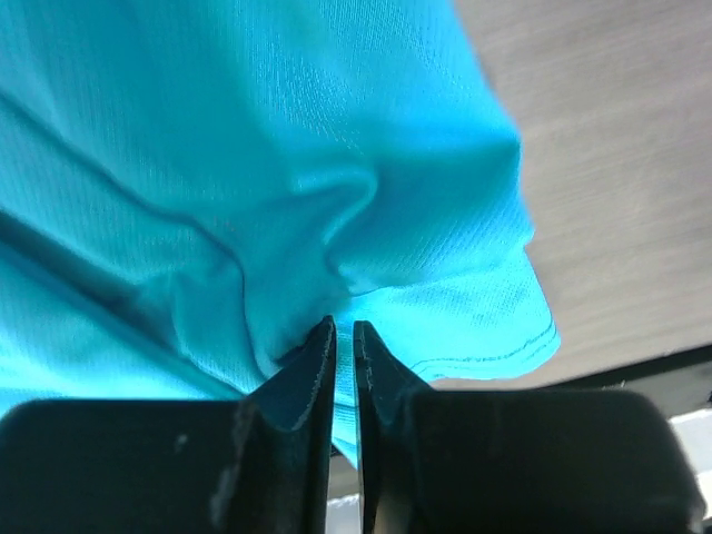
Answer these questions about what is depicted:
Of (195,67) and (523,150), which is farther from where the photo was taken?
(523,150)

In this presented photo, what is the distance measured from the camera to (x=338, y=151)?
0.11 metres

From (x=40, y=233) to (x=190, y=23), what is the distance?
6.7cm

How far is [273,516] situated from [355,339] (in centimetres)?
7.8

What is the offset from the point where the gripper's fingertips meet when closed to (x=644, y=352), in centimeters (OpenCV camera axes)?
(17.7, 3.2, 11.1)

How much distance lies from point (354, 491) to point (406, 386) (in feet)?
1.20

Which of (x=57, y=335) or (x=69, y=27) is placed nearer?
(x=69, y=27)

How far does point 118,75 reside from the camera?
0.287 ft

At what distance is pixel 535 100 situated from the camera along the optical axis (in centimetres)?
11.4

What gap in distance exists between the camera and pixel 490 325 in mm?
163

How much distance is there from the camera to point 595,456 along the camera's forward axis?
31 millimetres

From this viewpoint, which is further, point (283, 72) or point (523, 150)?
point (523, 150)

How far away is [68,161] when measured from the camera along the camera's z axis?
3.86 inches

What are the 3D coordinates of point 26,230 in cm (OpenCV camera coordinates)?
(-8.4, -1.0, 11.0)

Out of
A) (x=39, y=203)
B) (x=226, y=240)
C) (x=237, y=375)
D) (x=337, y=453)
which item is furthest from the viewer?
(x=337, y=453)

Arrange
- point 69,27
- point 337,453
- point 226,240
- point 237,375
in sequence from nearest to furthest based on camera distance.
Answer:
point 69,27 → point 226,240 → point 237,375 → point 337,453

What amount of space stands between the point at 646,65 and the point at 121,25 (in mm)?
122

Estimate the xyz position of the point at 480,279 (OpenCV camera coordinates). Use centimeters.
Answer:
(4.1, 0.3, 14.5)

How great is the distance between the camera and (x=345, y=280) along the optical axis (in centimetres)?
12.8

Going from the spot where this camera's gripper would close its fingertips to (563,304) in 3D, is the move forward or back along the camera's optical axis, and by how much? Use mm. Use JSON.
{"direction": "forward", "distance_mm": 50}

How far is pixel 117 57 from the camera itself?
85mm

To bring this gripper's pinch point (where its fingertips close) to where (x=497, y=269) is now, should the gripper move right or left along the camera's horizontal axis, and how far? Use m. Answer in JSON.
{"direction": "right", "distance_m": 0.050}

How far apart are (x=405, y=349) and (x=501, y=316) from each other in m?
0.04

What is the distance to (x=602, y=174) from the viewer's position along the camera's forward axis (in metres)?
0.14

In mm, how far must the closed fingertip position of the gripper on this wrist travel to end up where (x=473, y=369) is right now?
68

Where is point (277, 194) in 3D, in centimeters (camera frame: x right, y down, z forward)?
(-2.1, -2.0, 11.5)
